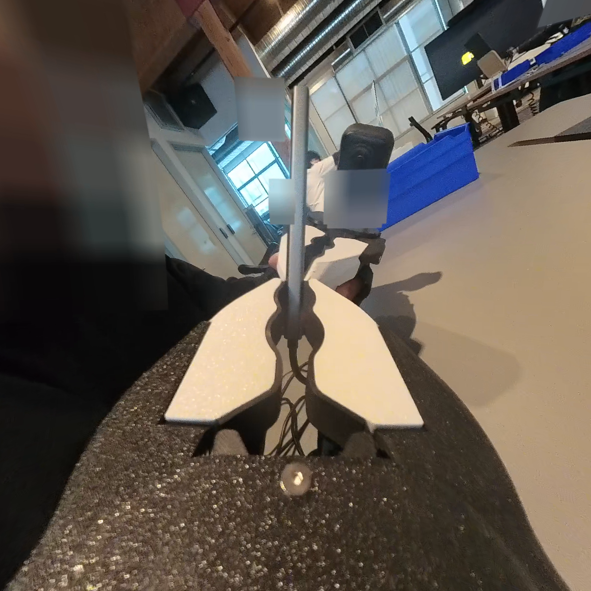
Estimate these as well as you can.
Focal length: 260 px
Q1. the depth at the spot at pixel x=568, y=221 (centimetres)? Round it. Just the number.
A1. 26

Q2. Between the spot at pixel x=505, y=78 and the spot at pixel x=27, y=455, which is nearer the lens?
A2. spot at pixel x=27, y=455

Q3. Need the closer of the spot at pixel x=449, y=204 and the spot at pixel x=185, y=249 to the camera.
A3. spot at pixel x=449, y=204

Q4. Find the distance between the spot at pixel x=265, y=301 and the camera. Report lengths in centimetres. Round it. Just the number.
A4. 10

